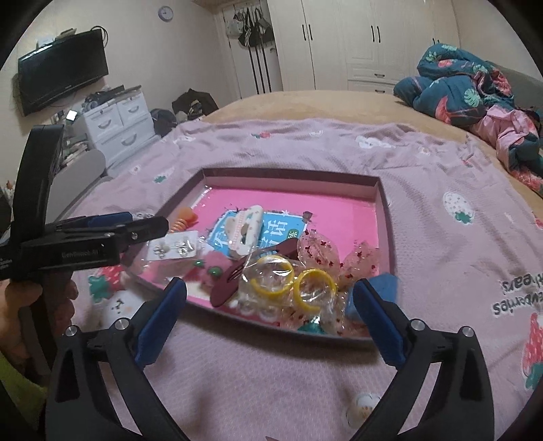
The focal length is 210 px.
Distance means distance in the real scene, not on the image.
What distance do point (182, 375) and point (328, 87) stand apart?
269.9cm

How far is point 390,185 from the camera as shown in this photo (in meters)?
0.292

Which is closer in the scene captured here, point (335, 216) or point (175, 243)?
point (175, 243)

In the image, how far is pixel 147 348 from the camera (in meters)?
0.062

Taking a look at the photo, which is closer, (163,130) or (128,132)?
(128,132)

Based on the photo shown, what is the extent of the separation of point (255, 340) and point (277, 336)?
0.021 metres

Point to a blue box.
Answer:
[380,292]

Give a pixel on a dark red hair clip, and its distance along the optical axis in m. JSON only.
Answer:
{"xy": [234, 282], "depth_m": 0.179}

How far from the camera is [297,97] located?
1.086 metres

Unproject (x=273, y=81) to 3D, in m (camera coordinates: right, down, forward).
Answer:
(0.056, -2.145, 2.638)

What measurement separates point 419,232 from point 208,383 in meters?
0.286

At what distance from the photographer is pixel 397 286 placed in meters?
0.129

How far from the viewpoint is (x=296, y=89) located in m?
2.168

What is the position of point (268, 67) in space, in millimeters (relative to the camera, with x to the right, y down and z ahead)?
(-11, -2332, 2487)

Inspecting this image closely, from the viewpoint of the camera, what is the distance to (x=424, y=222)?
222 mm

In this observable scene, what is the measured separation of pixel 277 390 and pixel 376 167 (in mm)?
370

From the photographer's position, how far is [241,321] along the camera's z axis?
0.510 feet

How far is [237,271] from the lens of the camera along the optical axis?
19.2 centimetres

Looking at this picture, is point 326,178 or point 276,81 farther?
point 276,81
